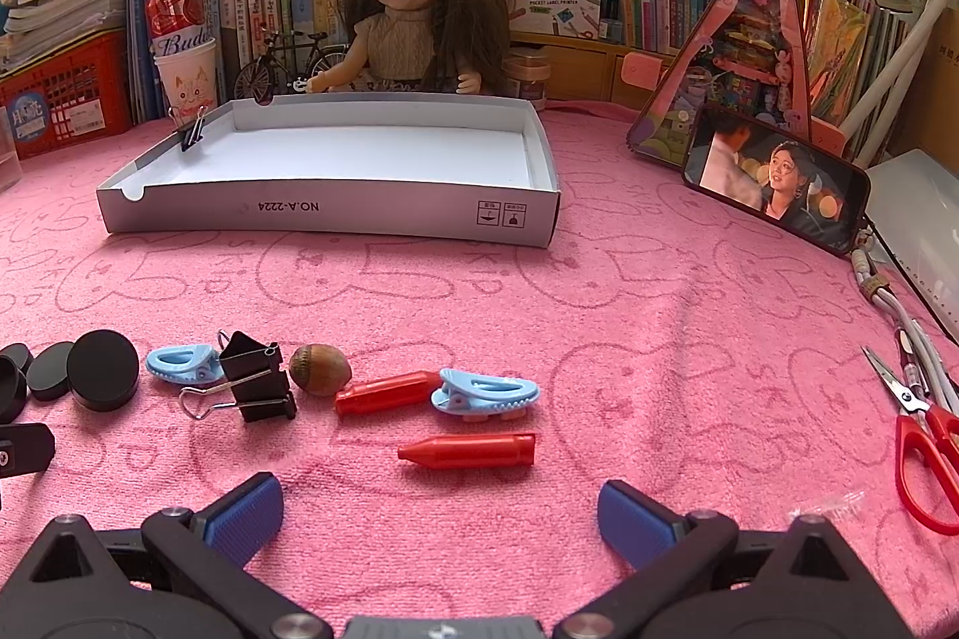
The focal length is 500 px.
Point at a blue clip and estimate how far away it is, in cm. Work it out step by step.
Pixel: (467, 395)
Endpoints: (434, 391), (530, 404)
Size in the image = √((530 − 434)² + (404 − 391)²) = 97 px
Real size ≈ 3.6 cm
Depth = focal length × real size ÷ size in the image = 500 × 3.6 ÷ 97 = 18.6 cm
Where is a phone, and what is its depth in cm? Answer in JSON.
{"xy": [745, 163], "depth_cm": 34.1}
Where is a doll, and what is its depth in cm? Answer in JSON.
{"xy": [422, 9], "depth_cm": 41.2}
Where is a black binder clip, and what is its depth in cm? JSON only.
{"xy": [258, 386], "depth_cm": 17.0}
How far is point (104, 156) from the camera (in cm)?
43.9
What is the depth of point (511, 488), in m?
0.163
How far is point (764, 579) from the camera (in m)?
0.060
